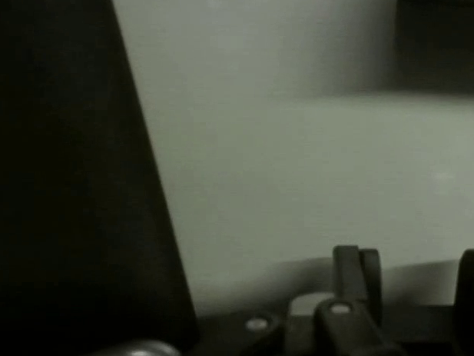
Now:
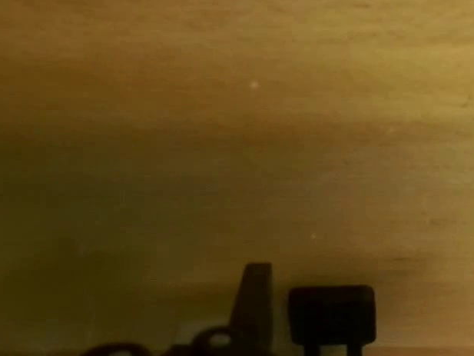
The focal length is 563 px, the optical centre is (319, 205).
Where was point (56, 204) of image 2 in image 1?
out of view
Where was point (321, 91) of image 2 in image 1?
out of view
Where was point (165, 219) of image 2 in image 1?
out of view
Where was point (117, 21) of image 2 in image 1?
out of view
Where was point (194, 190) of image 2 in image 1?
out of view
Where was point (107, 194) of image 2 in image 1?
out of view
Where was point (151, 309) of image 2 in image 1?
out of view
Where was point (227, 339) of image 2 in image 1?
on the gripper
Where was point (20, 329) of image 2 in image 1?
out of view
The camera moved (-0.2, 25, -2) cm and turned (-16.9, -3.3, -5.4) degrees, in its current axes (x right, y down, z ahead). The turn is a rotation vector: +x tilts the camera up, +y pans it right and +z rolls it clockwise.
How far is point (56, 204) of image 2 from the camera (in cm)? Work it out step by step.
Match in image 1: out of view, so can't triangulate
Depth by eye ≈ 23.5 cm
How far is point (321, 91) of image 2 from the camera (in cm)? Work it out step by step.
Match in image 1: out of view, so can't triangulate
Depth by eye ≈ 20.2 cm
